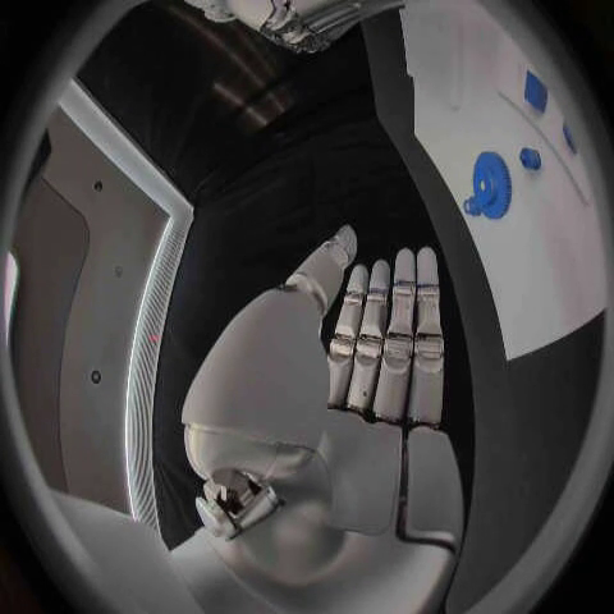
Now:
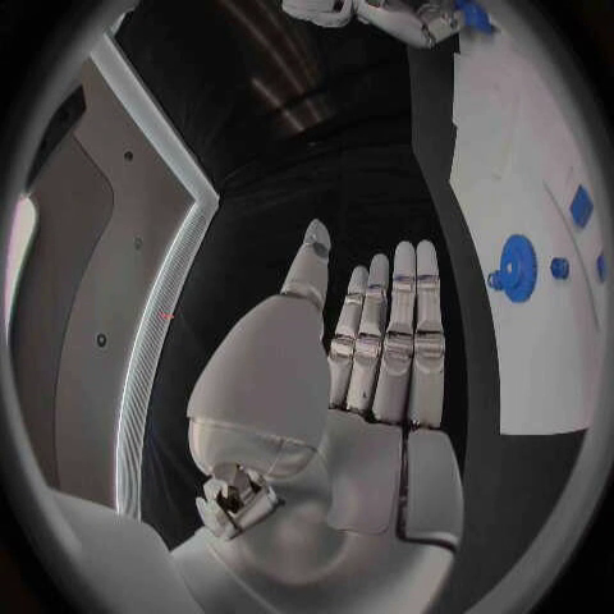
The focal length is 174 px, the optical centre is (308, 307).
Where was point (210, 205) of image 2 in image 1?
[185, 217]
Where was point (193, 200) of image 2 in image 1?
[168, 216]
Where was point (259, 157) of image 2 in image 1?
[228, 160]
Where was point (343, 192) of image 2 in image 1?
[315, 176]
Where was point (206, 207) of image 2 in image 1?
[182, 221]
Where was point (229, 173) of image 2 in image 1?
[200, 181]
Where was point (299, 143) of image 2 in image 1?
[266, 137]
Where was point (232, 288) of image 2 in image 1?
[216, 294]
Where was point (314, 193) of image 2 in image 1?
[286, 183]
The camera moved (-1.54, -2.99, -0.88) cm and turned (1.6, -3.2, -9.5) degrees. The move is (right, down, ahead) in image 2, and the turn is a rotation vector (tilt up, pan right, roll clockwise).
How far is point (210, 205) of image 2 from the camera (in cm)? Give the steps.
Same point in image 1: (185, 217)
Lens distortion: too large to triangulate
Depth: about 145.8 cm
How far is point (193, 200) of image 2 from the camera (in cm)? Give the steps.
Same point in image 1: (168, 216)
Lens distortion: too large to triangulate
Depth: about 131.5 cm
